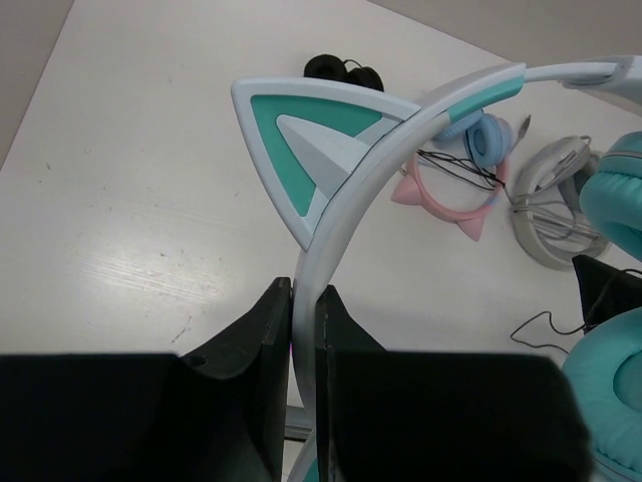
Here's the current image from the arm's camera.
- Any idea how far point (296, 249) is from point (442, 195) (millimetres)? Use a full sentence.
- The distance of point (296, 249) from point (442, 195) is about 275 millimetres.
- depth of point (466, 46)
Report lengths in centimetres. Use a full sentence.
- The estimated depth of point (466, 46) from the camera is 75.4 centimetres.
